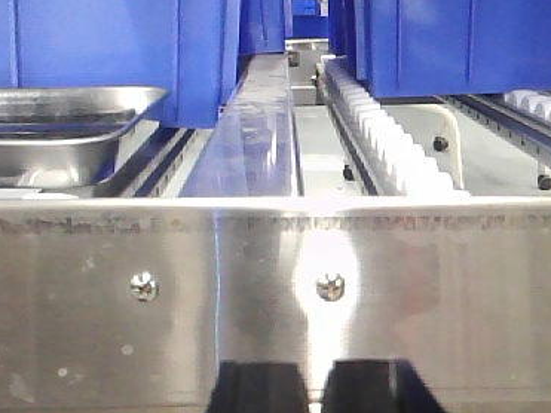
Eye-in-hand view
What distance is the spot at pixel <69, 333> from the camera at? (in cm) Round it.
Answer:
Around 23 cm.
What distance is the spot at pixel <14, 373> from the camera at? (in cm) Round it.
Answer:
Around 23 cm.
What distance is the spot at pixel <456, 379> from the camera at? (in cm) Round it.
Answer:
Around 23 cm.
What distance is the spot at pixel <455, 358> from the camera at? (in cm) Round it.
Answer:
Around 23 cm.
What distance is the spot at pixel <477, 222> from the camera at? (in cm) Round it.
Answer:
Around 22 cm.
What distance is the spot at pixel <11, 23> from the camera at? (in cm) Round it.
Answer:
Around 46 cm.
